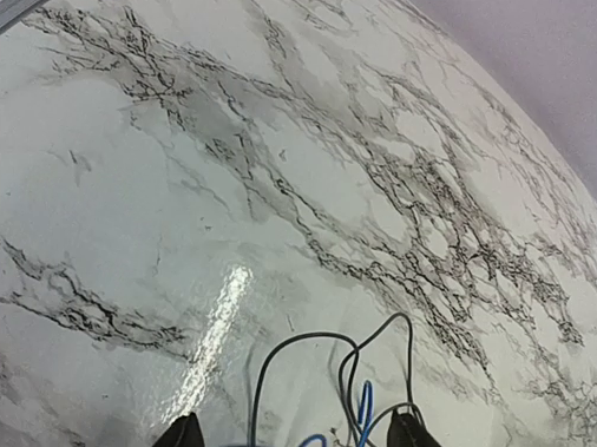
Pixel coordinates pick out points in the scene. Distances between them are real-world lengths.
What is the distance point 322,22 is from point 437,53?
0.17m

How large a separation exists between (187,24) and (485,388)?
1.005ft

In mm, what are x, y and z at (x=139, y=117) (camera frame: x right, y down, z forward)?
(-78, -53, 181)

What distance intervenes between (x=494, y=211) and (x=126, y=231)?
29.6 centimetres

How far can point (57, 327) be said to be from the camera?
0.13 metres

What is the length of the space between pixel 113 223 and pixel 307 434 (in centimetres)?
12.5

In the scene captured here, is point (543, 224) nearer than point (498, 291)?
No

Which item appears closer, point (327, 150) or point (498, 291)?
point (327, 150)

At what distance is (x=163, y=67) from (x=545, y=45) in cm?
50.2

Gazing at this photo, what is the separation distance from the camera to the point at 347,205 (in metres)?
0.23

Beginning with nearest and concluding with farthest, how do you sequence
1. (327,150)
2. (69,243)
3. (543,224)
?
(69,243)
(327,150)
(543,224)

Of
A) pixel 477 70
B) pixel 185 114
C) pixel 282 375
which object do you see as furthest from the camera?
pixel 477 70

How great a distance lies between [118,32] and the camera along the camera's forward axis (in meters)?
0.20

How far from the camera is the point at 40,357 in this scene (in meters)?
0.12

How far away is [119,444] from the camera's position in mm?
122

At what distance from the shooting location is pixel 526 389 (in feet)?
0.84

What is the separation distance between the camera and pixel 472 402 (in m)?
0.22

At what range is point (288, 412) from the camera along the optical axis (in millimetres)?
161

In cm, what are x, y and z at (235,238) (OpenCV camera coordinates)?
(-2.9, 0.7, 18.3)

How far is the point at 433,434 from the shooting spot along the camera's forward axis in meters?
0.20

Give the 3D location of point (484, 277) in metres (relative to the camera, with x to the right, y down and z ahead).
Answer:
(0.140, 0.040, 0.275)

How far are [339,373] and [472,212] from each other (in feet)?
0.61
